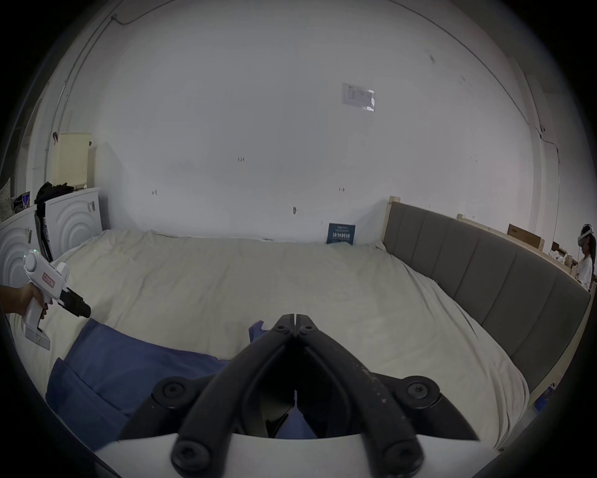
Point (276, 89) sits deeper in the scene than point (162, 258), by 0.17m.
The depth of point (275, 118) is 0.87m.
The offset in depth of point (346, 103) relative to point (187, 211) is -0.13m.
